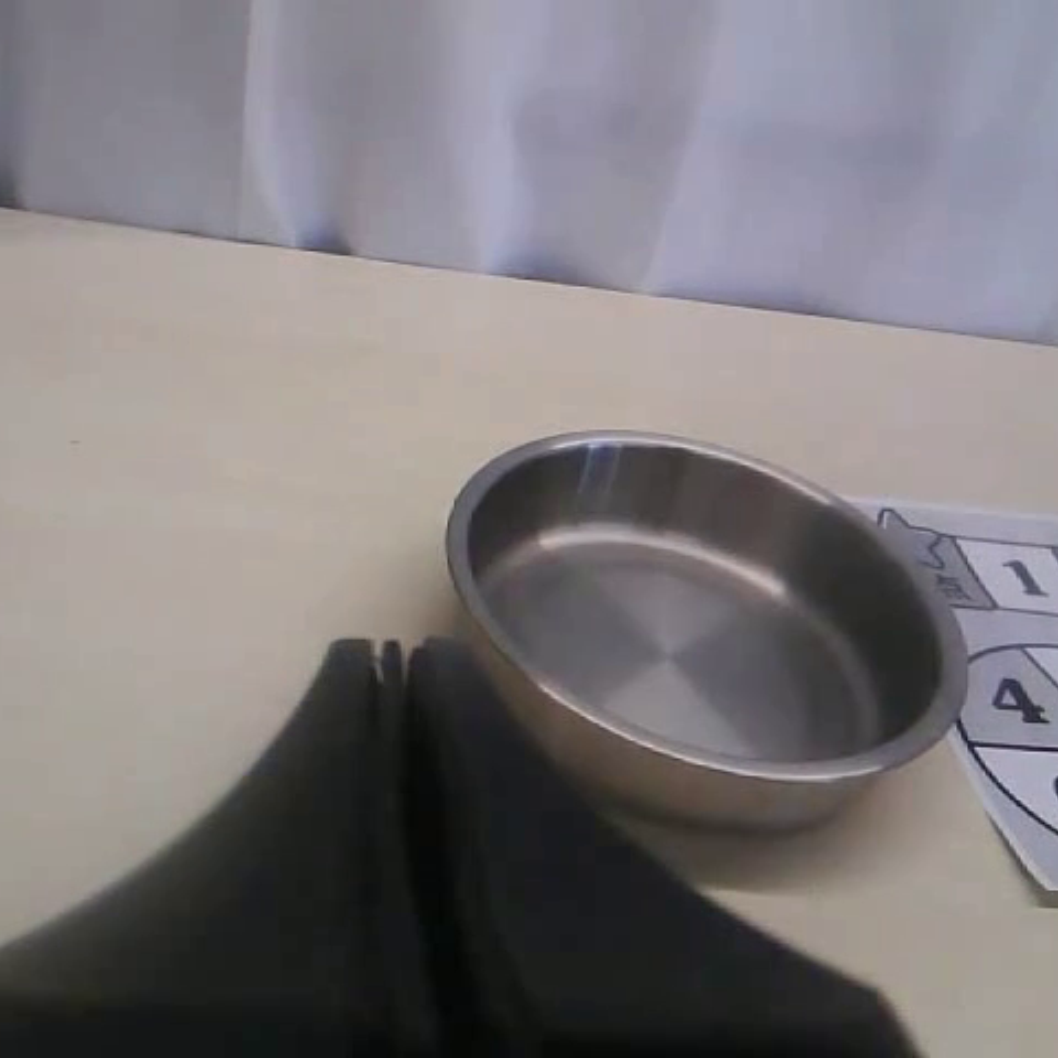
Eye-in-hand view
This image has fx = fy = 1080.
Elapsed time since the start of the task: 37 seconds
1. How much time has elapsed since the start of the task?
The elapsed time is 37 seconds.
2. how wide is the steel bowl at 474,598, more than 9 cm?
yes
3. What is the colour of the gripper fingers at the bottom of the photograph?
Black
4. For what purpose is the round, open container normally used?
Holding food or other contents
5. What's the camera's distance to the steel bowl at 474,598? [cm]
35.3
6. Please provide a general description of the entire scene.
An empty round metal bowl rests on a pale tabletop, with the dark fingers of a gripper in the foreground. To the right lies a flat white item printed with numbers and line drawings. A light-coloured curtain or cloth hangs behind the table.
